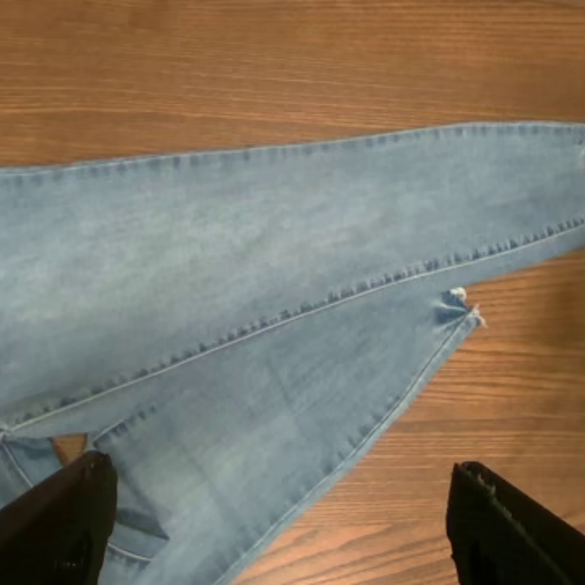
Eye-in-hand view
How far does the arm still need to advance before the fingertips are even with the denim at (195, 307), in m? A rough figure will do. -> 0.35 m
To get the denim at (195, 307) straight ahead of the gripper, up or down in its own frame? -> Down
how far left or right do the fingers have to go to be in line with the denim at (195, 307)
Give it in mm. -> Left 80 mm
